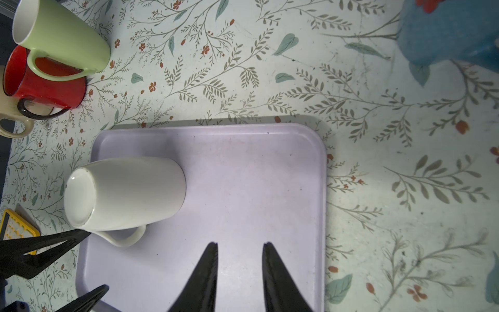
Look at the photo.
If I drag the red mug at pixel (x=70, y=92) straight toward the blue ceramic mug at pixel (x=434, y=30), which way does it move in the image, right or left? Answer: right
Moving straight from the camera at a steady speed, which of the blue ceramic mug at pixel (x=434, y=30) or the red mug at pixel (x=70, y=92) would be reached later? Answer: the red mug
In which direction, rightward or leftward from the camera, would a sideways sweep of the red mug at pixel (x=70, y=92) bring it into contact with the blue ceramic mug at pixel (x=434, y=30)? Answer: rightward
